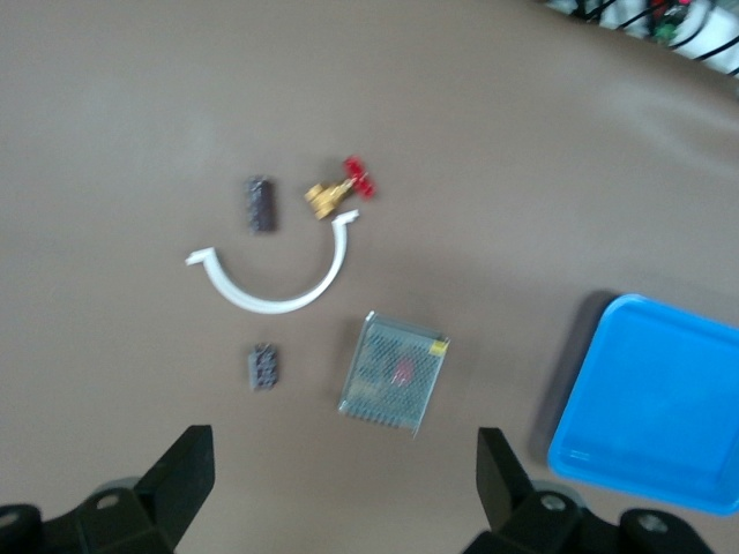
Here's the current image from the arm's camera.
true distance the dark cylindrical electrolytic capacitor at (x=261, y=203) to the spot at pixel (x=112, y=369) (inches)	10.8
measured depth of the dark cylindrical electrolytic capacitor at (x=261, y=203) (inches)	20.3
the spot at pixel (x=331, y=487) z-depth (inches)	23.7
